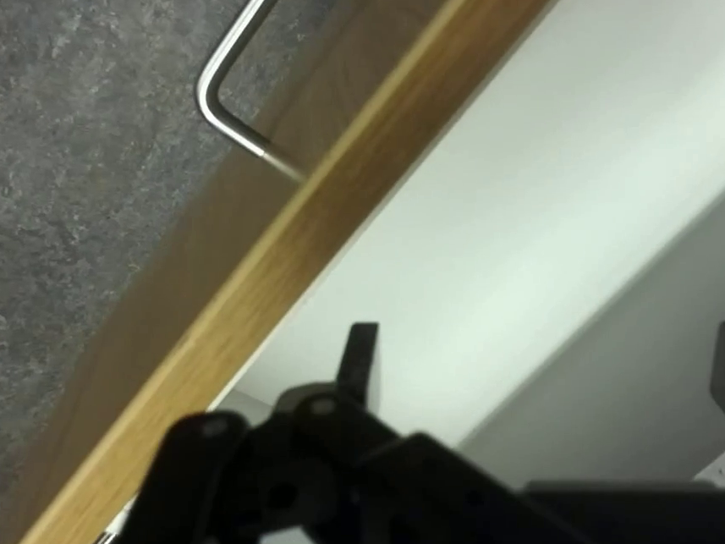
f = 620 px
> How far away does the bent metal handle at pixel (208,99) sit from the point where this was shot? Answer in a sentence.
The estimated depth of the bent metal handle at pixel (208,99) from the camera is 0.251 m.
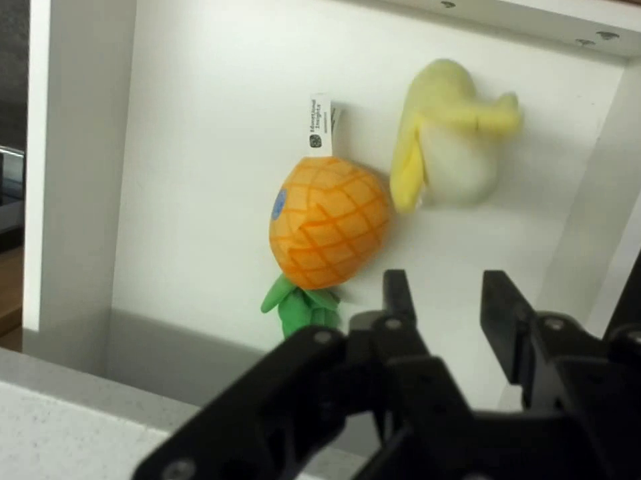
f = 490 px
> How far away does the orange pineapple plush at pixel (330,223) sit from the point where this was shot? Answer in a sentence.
The estimated depth of the orange pineapple plush at pixel (330,223) from the camera is 0.331 m.
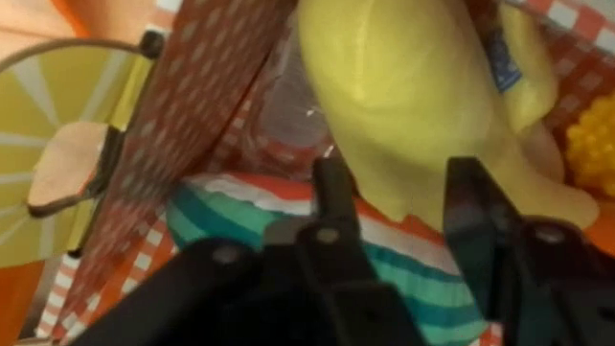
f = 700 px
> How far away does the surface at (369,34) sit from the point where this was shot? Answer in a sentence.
The estimated depth of the surface at (369,34) from the camera is 0.160 m.
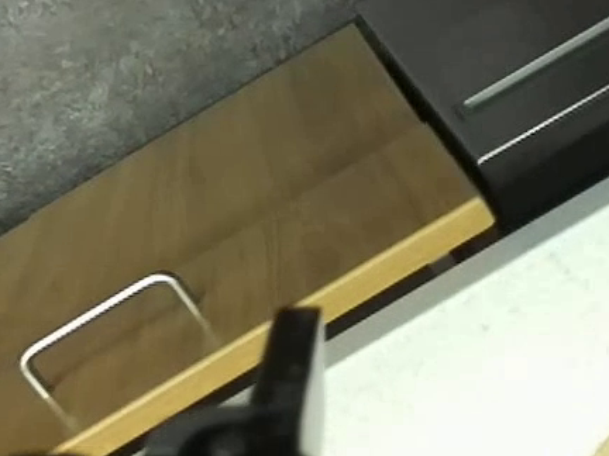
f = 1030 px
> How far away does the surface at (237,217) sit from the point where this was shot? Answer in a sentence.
The estimated depth of the surface at (237,217) from the camera is 0.817 m.
